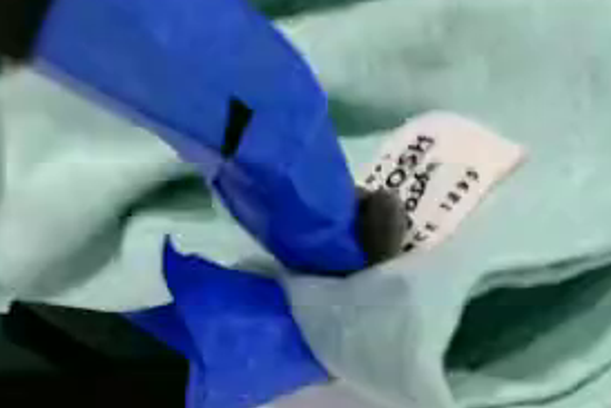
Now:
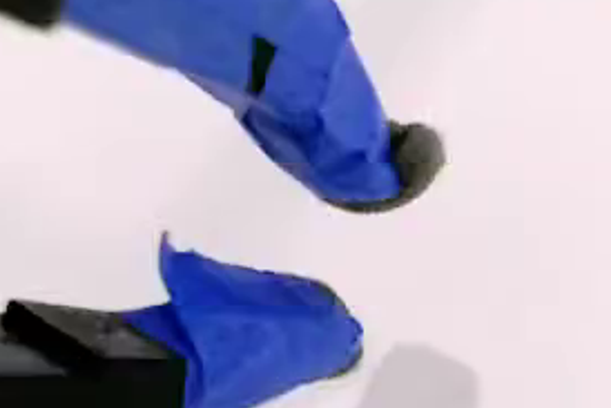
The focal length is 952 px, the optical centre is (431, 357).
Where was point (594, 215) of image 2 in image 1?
out of view
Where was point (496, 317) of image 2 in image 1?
out of view
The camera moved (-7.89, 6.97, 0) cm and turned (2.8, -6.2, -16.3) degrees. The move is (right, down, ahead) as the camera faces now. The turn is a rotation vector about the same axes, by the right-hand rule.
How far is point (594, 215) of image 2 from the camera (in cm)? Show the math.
Match in image 1: out of view, so can't triangulate
Estimated depth: about 17.5 cm
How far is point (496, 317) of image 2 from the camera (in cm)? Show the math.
Match in image 1: out of view, so can't triangulate
Estimated depth: about 16.7 cm
